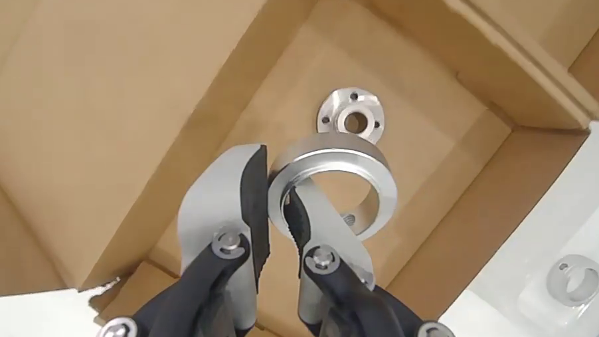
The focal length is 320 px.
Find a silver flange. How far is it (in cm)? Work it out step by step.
Pixel: (350, 110)
Edges: (321, 106), (385, 119)
Apparent size = sqrt((385 - 321)^2 + (119 - 106)^2) = 65 px
Actual size: about 5.4 cm
Distance = focal length * actual size / apparent size = 320 * 5.4 / 65 = 26.6 cm
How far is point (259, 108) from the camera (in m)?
0.269
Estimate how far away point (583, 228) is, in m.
0.288
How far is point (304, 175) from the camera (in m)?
0.118
